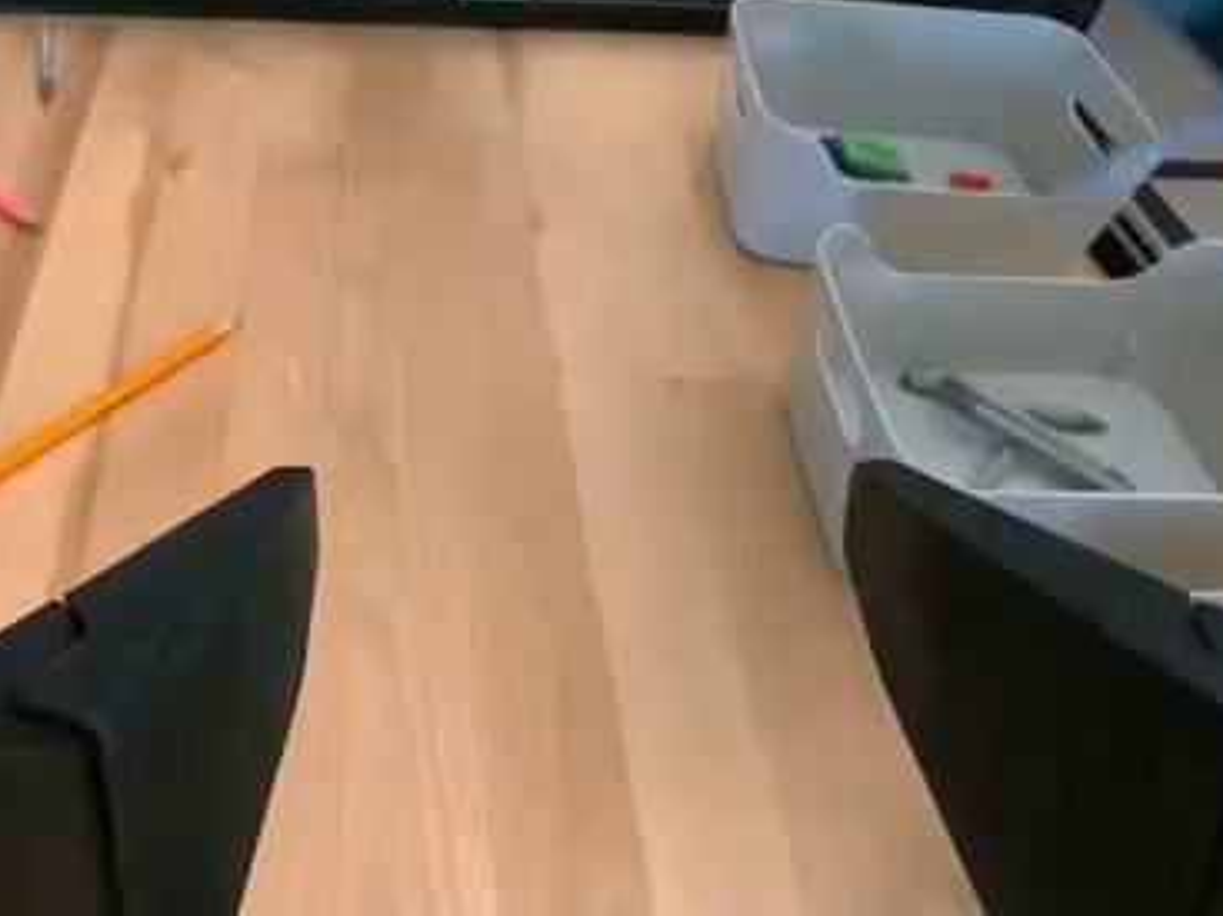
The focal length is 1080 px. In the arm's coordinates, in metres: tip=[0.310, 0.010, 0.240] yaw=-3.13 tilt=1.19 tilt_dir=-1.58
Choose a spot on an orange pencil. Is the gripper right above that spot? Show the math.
Orange pencil: at (198, 344)
Going straight down, the gripper lands: below the image
Gap right in the image ≈ -0.119 m
Gap up in the image ≈ 0.269 m
Image right, in the arm's axes = (cos(yaw), sin(yaw)) = (cos(-3.13), sin(-3.13)) = (-1.000, -0.012)
Image up, in the arm's axes = (-sin(yaw), cos(yaw)) = (0.012, -1.000)
Move = gap right × image right + gap up × image up = -0.119 × (-1.000, -0.012) + 0.269 × (0.012, -1.000) = (0.122, -0.268) m
New position = tip + move = (0.310, 0.010) + (0.122, -0.268) = (0.432, -0.258) m
Distance to move = √(0.122² + (-0.268)²) = 0.294 m
Lined up (within 0.02 m)? 0.294 ≥ 0.02, so no
